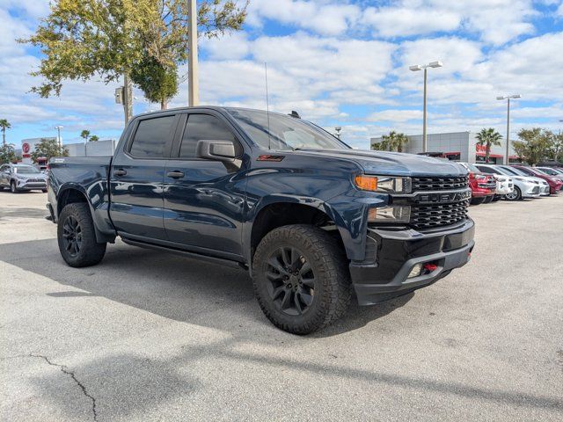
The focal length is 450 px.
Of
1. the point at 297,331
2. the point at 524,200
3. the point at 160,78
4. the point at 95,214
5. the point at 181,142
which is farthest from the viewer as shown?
the point at 524,200

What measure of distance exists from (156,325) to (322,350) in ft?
4.76

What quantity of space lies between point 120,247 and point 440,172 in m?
5.58

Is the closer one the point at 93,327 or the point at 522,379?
the point at 522,379

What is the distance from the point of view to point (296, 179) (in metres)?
3.59

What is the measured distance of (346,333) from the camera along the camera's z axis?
12.1ft

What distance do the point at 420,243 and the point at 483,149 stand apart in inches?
2464

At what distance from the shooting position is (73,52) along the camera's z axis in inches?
384

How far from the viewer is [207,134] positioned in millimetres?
4477

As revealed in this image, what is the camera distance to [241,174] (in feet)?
13.1

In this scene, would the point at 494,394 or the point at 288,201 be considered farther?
the point at 288,201

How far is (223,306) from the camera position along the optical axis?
14.4 ft

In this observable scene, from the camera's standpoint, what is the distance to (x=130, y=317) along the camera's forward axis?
4043 mm

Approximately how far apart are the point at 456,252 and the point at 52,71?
9699 mm

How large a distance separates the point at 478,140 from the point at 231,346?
2398 inches

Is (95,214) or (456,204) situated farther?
(95,214)

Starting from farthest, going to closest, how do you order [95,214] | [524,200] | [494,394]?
[524,200] → [95,214] → [494,394]

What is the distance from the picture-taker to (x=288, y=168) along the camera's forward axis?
366 cm

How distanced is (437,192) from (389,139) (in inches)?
2381

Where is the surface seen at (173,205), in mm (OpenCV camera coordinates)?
(-1077, -57, 4539)

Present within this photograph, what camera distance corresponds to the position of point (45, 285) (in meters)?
5.09

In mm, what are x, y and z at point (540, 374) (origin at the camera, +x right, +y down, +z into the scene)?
(1717, 1082, 3010)

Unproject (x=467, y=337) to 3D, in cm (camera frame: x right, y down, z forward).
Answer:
(150, 101, 365)
